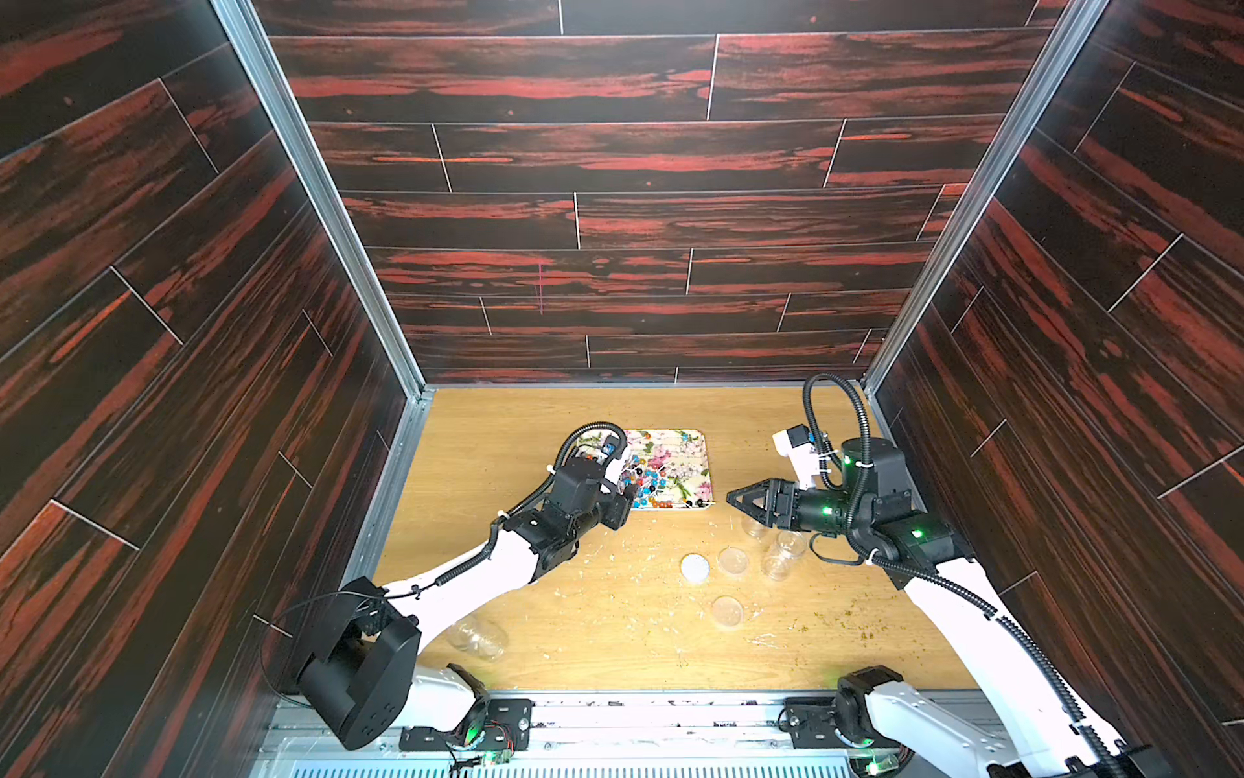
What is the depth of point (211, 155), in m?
0.641
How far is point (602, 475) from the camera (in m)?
0.655
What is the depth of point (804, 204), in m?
0.887
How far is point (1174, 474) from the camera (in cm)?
57.0
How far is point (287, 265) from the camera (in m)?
0.792
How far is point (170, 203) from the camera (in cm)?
59.1
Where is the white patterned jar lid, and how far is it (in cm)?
(695, 569), 90.7 cm
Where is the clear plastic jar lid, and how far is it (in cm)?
(733, 561), 92.6 cm
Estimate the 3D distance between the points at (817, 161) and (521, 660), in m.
1.006
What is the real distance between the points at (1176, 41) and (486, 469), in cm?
121.9
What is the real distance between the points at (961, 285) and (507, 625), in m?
1.082
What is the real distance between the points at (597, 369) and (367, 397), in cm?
53.1
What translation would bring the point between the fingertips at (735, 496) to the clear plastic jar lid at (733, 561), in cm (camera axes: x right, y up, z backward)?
4.5, -15.6, -20.6
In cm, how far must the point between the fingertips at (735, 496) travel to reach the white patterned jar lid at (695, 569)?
25.2
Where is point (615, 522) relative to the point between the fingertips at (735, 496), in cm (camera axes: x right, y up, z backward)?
-18.3, -4.7, -4.0
